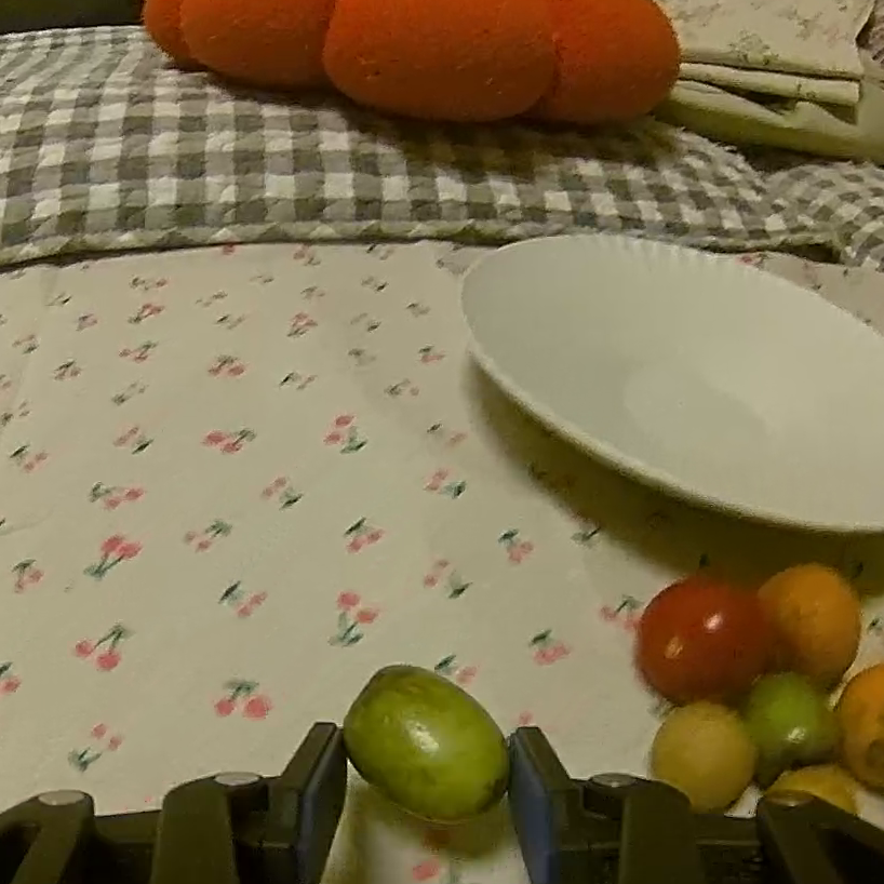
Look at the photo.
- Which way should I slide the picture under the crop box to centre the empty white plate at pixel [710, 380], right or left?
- left
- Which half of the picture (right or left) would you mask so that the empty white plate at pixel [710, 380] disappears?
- right
